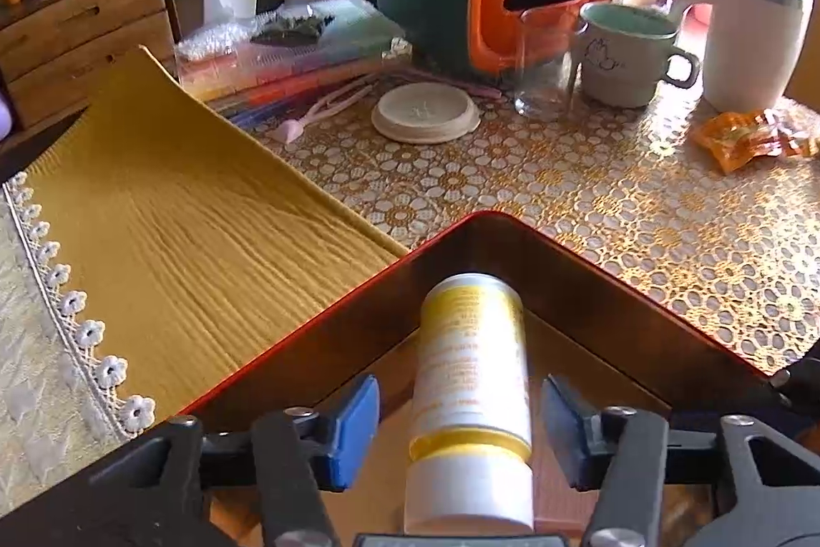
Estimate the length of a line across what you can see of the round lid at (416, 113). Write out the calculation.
Real span ≈ 8.5 cm
Edge pixels: (371, 113), (479, 113)
Span in pixels = 479 - 371 = 108 px
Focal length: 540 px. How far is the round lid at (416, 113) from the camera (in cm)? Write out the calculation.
Distance = focal length · real span / span in pixels = 540 · 8.5 / 108 = 42.5 cm
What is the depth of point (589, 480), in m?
0.096
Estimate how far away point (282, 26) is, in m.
0.410
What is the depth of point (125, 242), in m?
0.311
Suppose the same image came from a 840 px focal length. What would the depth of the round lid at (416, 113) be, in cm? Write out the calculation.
Distance = focal length · real span / span in pixels = 840 · 8.5 / 108 = 66.1 cm
